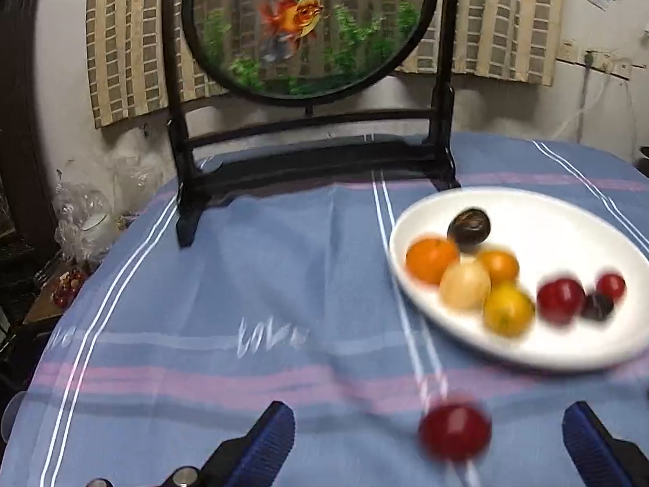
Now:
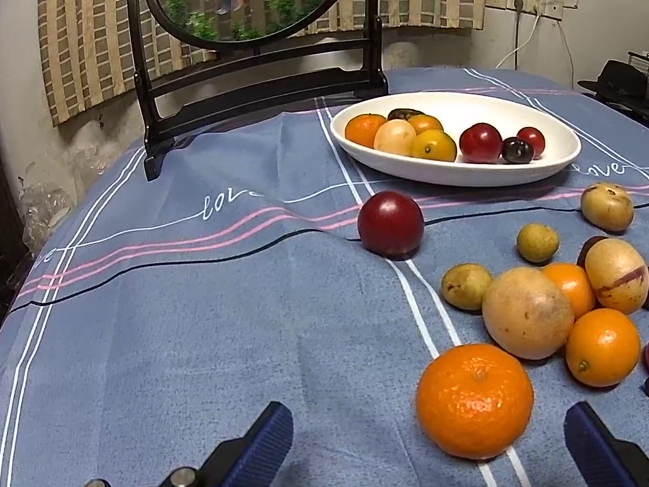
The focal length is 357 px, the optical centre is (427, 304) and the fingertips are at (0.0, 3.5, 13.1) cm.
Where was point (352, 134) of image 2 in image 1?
[415, 266]
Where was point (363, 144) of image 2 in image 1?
[427, 284]
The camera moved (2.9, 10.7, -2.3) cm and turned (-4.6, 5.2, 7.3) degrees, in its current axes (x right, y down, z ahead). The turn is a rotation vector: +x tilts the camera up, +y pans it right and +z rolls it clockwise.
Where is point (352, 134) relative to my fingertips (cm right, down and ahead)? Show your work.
Same point in image 1: (415, 266)
Lens distortion: too large to triangulate
Estimated depth ~ 29.9 cm
Right of the camera ~ -6.9 cm
Down from the camera ~ -15.7 cm
From the fingertips = (right, down, depth) - fingertips = (-6.9, -15.7, 29.9) - (0.0, 3.5, 13.1) = (-6.9, -19.2, 16.8) cm
Between the fingers? no
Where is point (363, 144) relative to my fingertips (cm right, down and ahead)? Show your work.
Same point in image 1: (427, 284)
Lens distortion: too large to triangulate
Estimated depth ~ 30.1 cm
Right of the camera ~ -5.8 cm
Down from the camera ~ -14.7 cm
From the fingertips = (right, down, depth) - fingertips = (-5.8, -14.7, 30.1) - (0.0, 3.5, 13.1) = (-5.8, -18.2, 17.0) cm
Between the fingers? no
